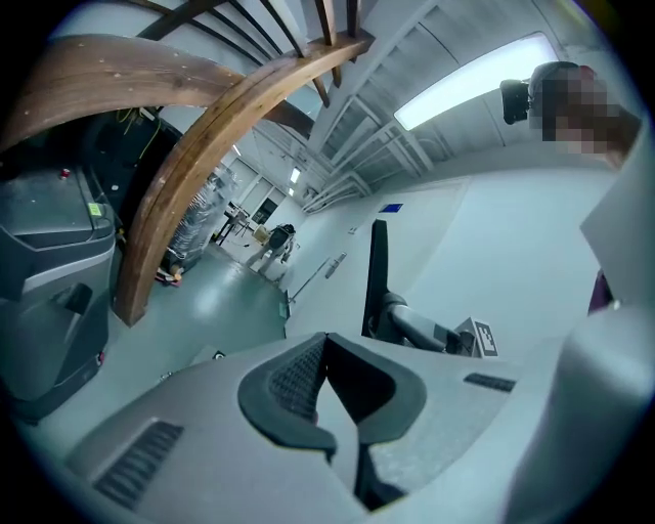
Which is the more distant of the point at x=272, y=303 and the point at x=396, y=191?
the point at x=272, y=303
Quick one: depth of the point at x=279, y=200?
approximately 4.68 m
depth from camera for the point at x=434, y=263
approximately 0.76 m
From the camera, how far is the point at x=413, y=218?
approximately 1.11 m
How much distance separates the camera from the point at x=307, y=254?
approximately 2.90 m
